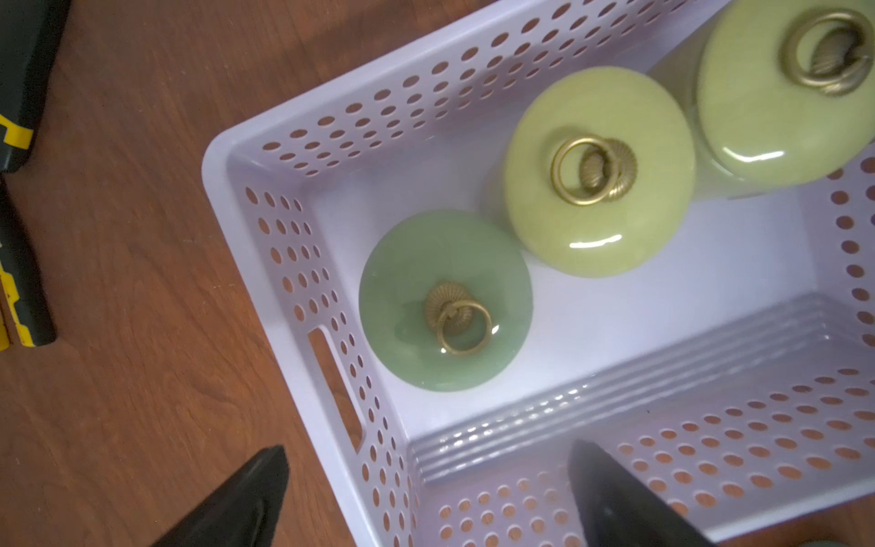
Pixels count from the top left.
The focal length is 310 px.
Relative to the TCP, is the basket at (703, 361) off to the right? Answer: Yep
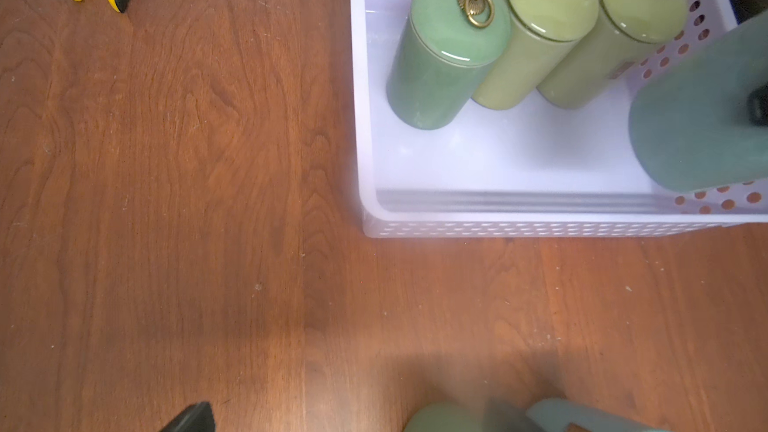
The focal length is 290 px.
Relative to the TCP, is the basket at (489, 176) off to the right? Answer: Yep
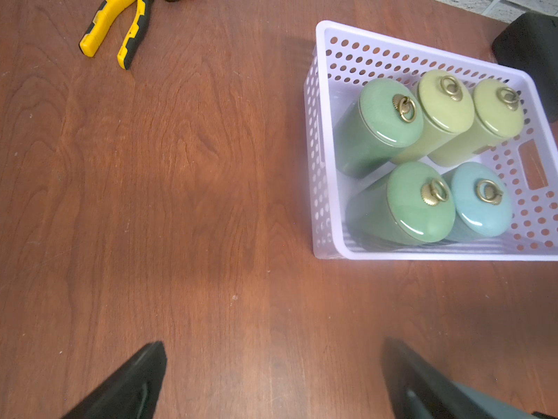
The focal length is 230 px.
Relative to the TCP, is the blue-green tea canister at (483, 204) off to the right? Answer: Yep
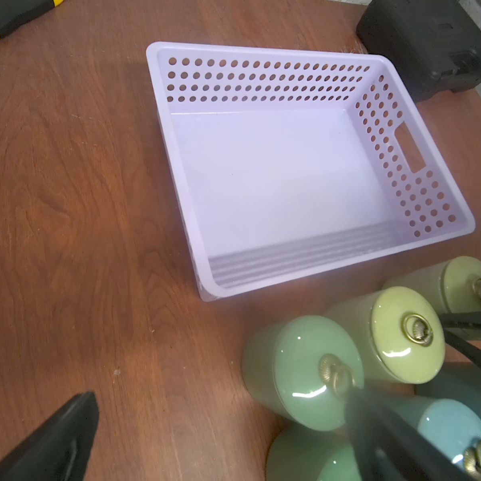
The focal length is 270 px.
Relative to the TCP, is the canister at (391, 323) off to the right? Answer: Yep
